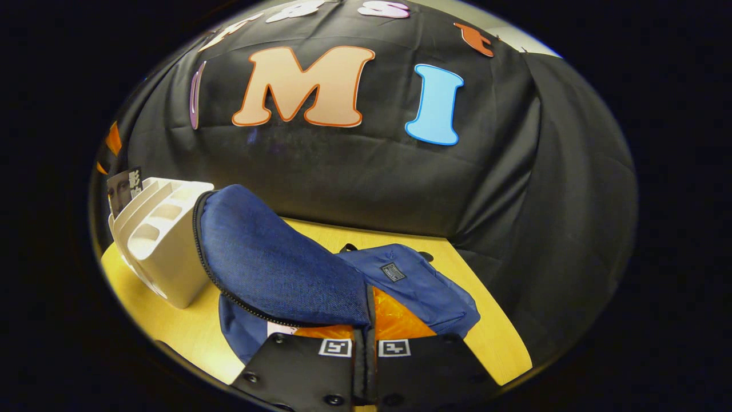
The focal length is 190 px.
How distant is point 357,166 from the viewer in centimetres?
51.4

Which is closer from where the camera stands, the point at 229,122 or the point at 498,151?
the point at 229,122

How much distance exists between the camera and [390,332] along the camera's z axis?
3.11 inches

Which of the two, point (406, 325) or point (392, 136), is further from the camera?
point (392, 136)

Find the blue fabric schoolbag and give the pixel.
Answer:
[275,269]

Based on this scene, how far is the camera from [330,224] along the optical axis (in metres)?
0.61

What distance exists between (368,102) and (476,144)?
0.38 meters

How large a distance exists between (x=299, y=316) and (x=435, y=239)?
60.0 cm

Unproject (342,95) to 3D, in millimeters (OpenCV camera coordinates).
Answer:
(-65, -358, 406)

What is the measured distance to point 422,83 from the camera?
0.41 m

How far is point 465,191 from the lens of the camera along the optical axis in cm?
56.4

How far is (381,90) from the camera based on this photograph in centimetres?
41.1

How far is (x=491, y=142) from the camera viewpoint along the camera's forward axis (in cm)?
49.3

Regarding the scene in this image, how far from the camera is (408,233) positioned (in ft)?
2.05

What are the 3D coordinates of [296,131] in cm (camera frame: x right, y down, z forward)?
(-19.9, -25.7, 45.0)

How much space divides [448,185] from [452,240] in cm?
25.0

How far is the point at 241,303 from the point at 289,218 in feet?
1.83

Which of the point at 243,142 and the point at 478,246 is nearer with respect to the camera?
the point at 243,142
